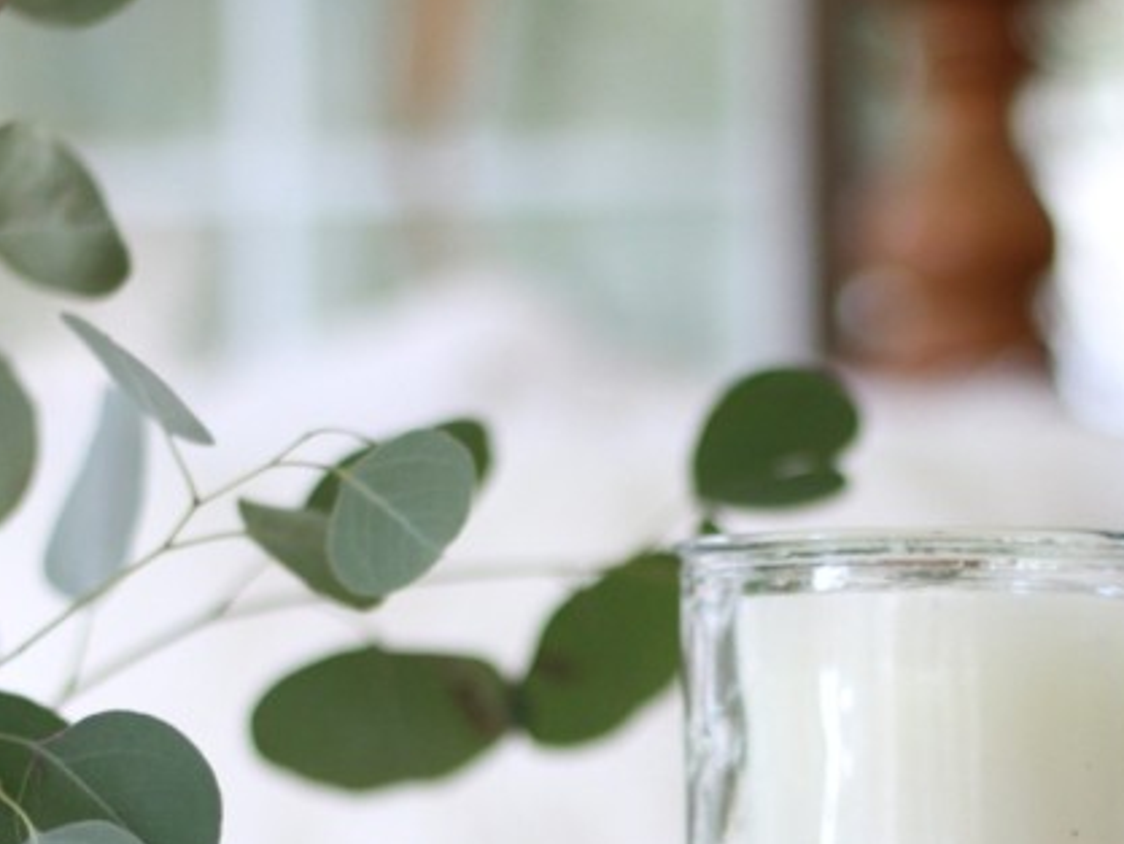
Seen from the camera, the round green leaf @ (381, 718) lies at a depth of 102.3 cm.
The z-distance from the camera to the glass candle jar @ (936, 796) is 91.9 cm.
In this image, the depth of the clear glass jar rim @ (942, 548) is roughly 91.9 cm.
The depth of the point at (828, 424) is 103.3 cm.
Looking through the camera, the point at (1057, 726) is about 92.4 cm away.
